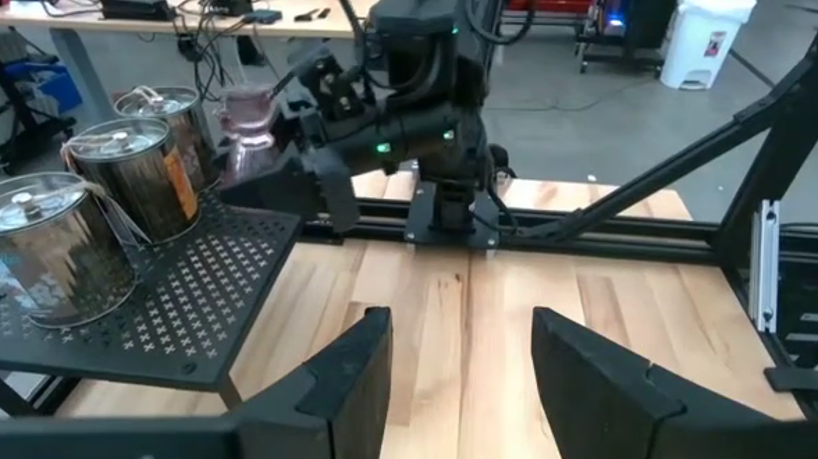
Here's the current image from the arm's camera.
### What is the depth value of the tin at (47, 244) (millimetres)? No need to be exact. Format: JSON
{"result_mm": 299}

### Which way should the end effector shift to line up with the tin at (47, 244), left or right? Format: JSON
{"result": "left"}

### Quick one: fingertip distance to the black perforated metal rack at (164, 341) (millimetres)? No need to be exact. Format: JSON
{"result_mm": 301}

